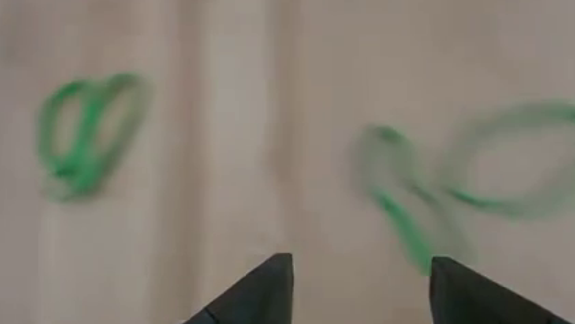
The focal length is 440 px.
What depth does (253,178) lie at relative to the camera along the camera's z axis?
21.9 centimetres

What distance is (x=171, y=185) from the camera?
0.231m

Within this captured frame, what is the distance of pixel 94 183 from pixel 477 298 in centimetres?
21.6

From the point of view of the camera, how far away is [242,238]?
8.36 inches

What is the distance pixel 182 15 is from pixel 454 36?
5.73 inches

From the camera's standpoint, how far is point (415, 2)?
21.8cm

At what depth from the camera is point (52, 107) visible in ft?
0.872

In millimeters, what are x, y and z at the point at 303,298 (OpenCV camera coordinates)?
(8, 62, 197)

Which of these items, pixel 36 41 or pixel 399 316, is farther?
pixel 36 41

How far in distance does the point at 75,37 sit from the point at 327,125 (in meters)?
0.163

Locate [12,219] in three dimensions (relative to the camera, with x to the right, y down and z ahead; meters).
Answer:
(-0.150, 0.032, 0.254)

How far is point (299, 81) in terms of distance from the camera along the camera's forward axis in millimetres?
225

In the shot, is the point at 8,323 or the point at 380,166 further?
the point at 8,323

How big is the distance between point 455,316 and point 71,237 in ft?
0.703

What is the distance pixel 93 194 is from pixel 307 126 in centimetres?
12.0

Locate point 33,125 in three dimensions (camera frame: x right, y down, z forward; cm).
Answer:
(-14.4, -2.0, 26.7)

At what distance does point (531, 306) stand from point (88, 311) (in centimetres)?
21.6

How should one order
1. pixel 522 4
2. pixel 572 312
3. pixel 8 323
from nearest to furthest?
pixel 572 312 < pixel 522 4 < pixel 8 323

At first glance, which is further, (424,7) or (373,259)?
(424,7)

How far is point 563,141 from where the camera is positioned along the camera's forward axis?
18.1 centimetres

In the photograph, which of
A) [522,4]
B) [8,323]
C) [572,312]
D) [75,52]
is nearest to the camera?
[572,312]

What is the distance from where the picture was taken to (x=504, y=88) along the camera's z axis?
195 millimetres

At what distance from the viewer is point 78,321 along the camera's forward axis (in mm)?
227
